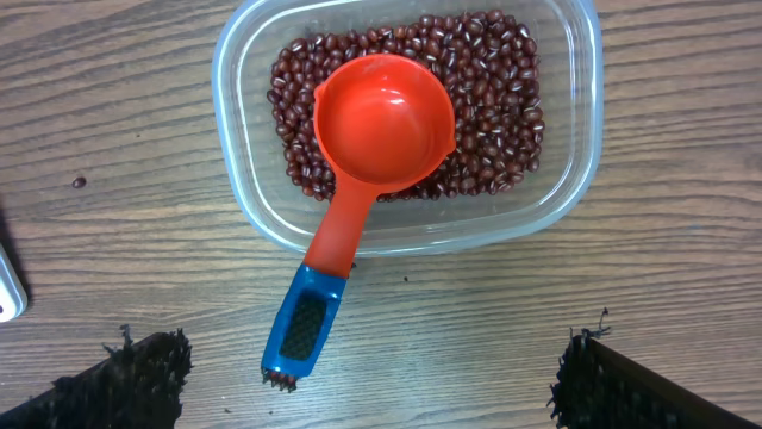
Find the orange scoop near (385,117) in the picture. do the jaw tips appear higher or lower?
Lower.
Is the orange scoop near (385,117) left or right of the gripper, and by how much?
0.003 metres right.
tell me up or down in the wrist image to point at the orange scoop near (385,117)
Up.
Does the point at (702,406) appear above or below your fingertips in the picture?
Below.
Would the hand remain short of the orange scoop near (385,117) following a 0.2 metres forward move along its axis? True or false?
False.
